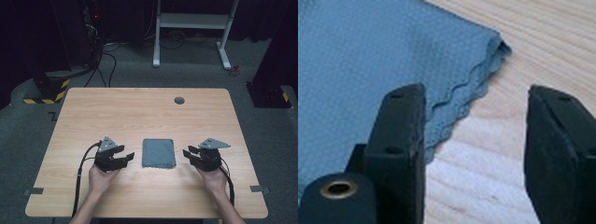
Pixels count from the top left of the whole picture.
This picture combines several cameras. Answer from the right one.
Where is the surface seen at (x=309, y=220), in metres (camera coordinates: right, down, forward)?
(-0.021, 0.016, 0.065)

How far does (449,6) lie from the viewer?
23.6cm

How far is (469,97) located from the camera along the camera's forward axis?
0.194 metres

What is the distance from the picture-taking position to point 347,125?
0.629 feet

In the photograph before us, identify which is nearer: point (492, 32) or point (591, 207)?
point (591, 207)

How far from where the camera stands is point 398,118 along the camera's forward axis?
87 millimetres

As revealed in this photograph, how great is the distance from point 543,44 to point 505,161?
0.069 metres

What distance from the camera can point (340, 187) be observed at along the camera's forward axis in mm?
74

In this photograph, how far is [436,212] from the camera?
0.537 feet

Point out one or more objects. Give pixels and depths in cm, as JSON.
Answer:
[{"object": "cloth", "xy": [327, 72], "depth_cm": 21.2}]

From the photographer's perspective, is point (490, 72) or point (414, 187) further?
point (490, 72)

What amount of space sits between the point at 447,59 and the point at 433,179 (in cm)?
6.3

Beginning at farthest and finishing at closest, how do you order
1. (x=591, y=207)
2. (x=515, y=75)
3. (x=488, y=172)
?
(x=515, y=75) > (x=488, y=172) > (x=591, y=207)

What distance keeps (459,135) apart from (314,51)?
9.2 centimetres

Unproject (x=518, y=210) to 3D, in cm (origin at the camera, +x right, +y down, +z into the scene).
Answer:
(2.7, 3.7, 16.2)

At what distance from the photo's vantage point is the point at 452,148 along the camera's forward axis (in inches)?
7.10

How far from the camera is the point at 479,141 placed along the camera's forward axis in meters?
0.182
